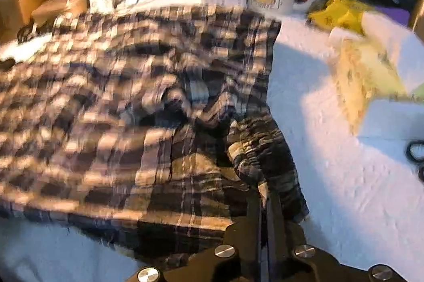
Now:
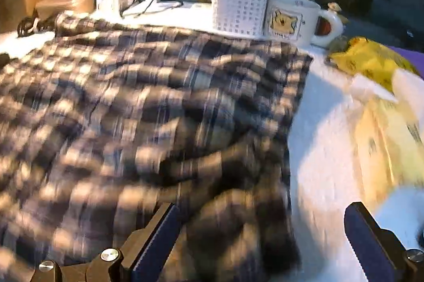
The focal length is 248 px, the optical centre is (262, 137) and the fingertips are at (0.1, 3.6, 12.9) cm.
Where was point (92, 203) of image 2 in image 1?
[121, 148]
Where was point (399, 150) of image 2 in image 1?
[370, 72]
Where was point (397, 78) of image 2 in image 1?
[364, 19]
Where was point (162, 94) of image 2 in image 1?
[163, 57]
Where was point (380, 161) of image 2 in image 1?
[356, 85]
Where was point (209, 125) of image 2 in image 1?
[200, 76]
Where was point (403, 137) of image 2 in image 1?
[374, 63]
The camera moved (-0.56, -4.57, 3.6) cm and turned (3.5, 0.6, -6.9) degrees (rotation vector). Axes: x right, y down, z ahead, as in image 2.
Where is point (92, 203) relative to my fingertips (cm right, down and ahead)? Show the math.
In image 1: (121, 148)
Lens distortion: too large to triangulate
Depth by eye ≈ 13.6 cm
Right of the camera ≈ -11.6 cm
Down from the camera ≈ 4.6 cm
From the fingertips = (right, down, depth) − fingertips = (-11.6, 4.6, 13.6) − (0.1, 3.6, 12.9) = (-11.7, 1.0, 0.7) cm
Between the fingers? no
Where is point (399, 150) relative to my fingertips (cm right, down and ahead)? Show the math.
In image 1: (370, 72)
Lens distortion: too large to triangulate
Depth by eye ≈ 18.0 cm
Right of the camera ≈ 11.1 cm
Down from the camera ≈ 1.0 cm
From the fingertips = (right, down, depth) − fingertips = (11.1, 1.0, 18.0) − (0.1, 3.6, 12.9) = (11.0, -2.6, 5.1) cm
Between the fingers? no
